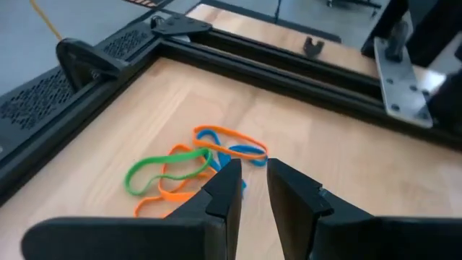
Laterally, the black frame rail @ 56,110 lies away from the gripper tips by 17 centimeters to the left.
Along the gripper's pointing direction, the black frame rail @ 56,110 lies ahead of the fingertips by 10 centimeters.
